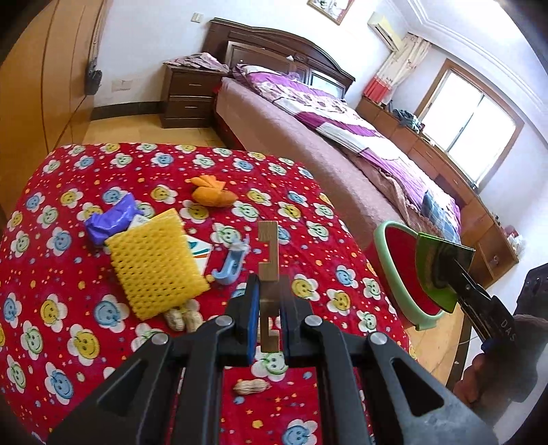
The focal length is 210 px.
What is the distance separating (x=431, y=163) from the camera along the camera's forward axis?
86.02 inches

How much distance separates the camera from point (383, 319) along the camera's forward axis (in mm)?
249

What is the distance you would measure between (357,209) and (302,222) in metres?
0.503

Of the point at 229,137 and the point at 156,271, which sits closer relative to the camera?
the point at 156,271

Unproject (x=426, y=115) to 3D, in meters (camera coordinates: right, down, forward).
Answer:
(2.494, -1.785, 2.353)

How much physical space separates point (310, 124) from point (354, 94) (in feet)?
7.702

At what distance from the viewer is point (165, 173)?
0.286 meters

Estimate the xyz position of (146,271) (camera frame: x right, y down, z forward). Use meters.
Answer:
(-0.108, 0.039, 0.157)

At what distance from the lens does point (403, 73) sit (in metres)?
2.157

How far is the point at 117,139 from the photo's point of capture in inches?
43.66

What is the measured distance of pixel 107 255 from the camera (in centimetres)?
17.3

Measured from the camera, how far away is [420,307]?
38.2cm

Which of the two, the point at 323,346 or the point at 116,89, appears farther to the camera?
the point at 116,89

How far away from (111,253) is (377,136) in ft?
7.173

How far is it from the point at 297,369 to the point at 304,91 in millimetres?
2003

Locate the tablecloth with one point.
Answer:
[68,307]

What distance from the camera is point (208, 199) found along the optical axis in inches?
10.18

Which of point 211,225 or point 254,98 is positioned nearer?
point 211,225
